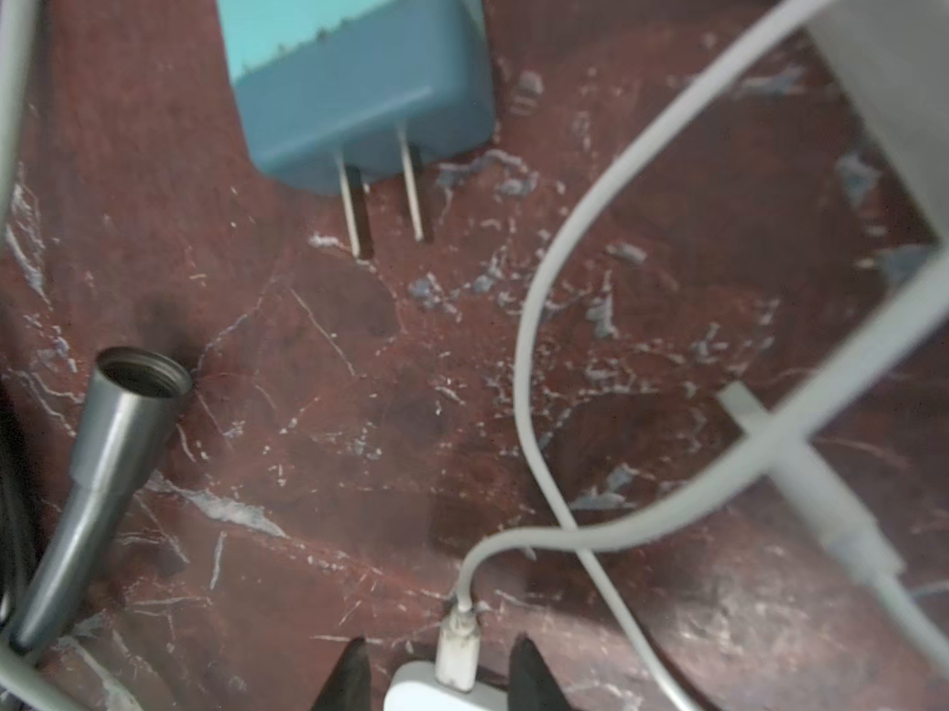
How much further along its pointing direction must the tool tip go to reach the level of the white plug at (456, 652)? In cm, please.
1.3
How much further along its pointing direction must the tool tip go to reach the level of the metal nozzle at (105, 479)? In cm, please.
3.7
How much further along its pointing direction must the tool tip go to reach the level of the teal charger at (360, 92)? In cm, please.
2.1
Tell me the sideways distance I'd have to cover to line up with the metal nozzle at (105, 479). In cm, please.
left 8.9
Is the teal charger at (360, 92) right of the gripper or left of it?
left
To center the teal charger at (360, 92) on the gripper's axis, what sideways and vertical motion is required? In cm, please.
left 1.2; up 9.6
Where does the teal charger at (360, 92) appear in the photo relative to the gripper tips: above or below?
above
